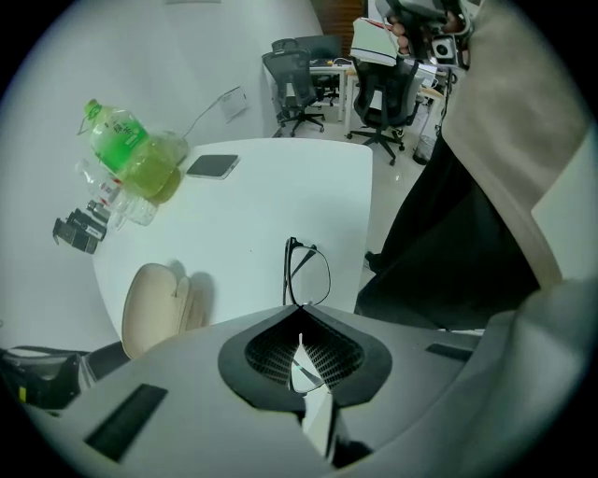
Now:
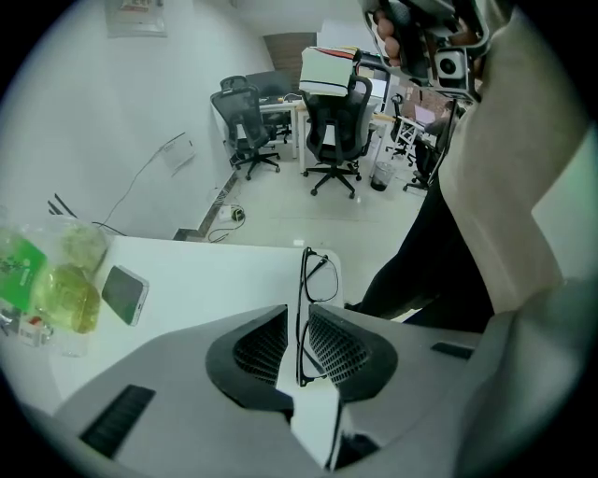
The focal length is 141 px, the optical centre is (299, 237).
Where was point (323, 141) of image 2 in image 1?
[370, 105]
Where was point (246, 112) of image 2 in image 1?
[295, 72]
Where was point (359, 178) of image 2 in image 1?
[402, 148]
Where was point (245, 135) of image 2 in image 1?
[294, 94]
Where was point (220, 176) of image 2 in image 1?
[267, 130]
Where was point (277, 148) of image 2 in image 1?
[322, 110]
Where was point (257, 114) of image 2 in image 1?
[307, 75]
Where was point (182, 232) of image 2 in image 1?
hidden
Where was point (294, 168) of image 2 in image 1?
[338, 130]
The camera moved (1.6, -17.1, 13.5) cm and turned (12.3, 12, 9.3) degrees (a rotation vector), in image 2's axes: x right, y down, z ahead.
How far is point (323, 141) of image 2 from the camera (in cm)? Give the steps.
Same point in image 1: (370, 105)
Lens distortion: too large to triangulate
Depth ≈ 101.3 cm
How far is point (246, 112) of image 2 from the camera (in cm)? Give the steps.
Same point in image 1: (295, 72)
Lens distortion: too large to triangulate
Depth ≈ 111.6 cm
